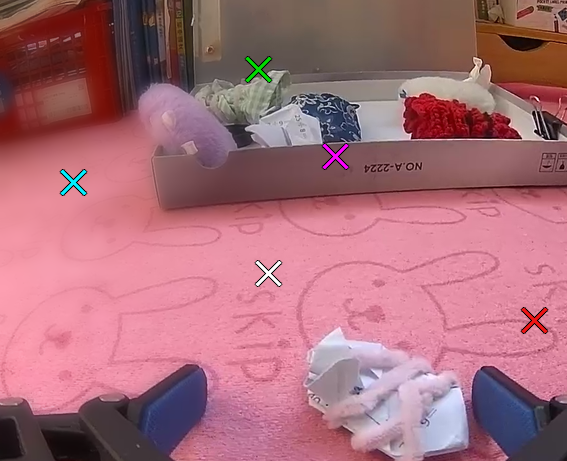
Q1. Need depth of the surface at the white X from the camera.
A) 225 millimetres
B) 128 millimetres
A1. A

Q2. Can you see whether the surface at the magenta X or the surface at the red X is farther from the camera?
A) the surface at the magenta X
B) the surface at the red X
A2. A

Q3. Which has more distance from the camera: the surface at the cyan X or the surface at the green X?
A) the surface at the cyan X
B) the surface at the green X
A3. B

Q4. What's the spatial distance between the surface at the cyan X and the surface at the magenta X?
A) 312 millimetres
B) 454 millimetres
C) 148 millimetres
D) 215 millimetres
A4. D

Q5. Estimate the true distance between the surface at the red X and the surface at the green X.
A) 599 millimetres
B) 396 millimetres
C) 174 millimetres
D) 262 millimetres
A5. B

